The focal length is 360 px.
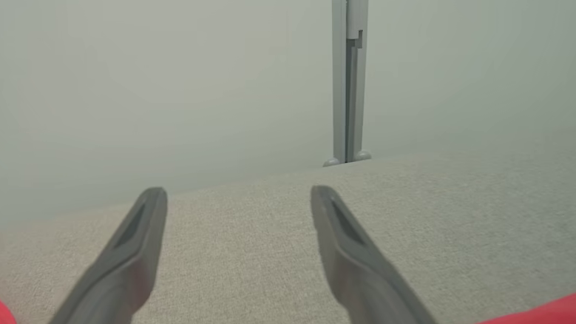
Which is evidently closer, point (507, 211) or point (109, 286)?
point (109, 286)

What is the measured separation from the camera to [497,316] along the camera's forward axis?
24.8cm

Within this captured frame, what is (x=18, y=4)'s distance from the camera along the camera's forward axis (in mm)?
531

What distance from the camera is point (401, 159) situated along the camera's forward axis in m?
0.491

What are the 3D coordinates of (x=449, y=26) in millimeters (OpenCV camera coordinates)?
(323, -274, 774)

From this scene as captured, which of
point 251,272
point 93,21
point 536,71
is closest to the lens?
point 251,272

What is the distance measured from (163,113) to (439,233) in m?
0.521

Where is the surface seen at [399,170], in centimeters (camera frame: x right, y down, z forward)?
(13.5, 1.1, 46.4)

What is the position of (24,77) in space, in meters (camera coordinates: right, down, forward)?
(-0.450, -0.146, 0.569)

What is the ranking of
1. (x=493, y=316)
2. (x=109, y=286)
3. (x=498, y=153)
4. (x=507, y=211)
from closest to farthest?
1. (x=109, y=286)
2. (x=493, y=316)
3. (x=507, y=211)
4. (x=498, y=153)

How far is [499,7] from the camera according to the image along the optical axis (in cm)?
78.6

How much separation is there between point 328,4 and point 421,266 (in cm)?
54.4

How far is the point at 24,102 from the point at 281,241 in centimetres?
54.8

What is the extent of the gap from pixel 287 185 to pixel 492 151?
0.876 ft

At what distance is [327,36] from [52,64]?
1.630 ft

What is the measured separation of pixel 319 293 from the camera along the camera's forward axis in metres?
0.272

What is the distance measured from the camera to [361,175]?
456 millimetres

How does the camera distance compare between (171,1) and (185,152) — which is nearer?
(171,1)

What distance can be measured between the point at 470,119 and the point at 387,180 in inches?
21.70

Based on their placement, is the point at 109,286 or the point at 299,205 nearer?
the point at 109,286

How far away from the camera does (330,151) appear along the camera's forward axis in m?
0.808

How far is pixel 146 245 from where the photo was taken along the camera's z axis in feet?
0.253

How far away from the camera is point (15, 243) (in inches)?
14.63
